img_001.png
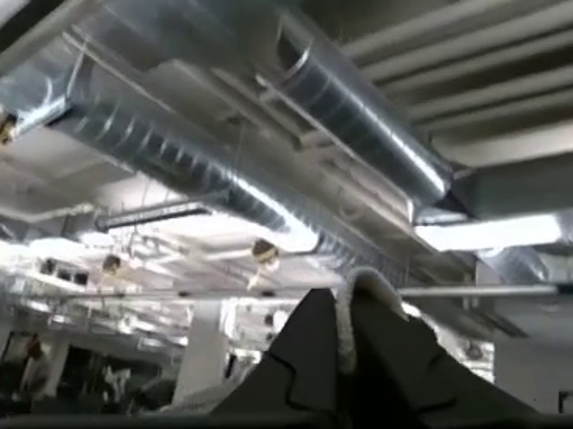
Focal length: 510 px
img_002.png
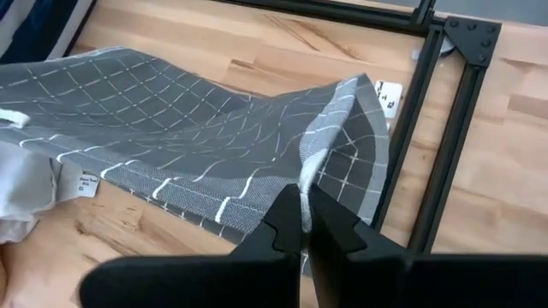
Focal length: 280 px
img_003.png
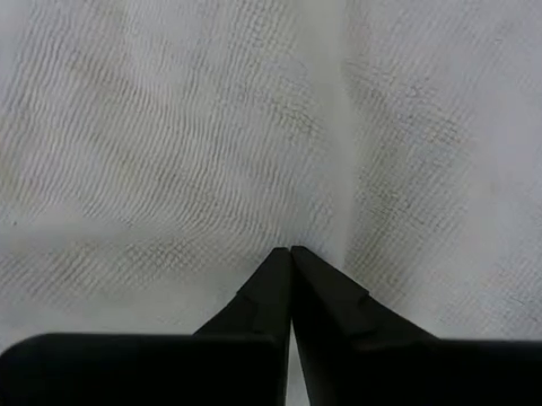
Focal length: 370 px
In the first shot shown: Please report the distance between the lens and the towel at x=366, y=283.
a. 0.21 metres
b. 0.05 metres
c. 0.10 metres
c

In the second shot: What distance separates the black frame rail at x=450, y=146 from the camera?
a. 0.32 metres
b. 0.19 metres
a

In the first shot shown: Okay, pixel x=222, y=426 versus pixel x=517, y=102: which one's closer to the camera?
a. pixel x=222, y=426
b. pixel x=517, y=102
a

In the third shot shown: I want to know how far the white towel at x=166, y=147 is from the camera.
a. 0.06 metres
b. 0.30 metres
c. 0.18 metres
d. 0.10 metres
d

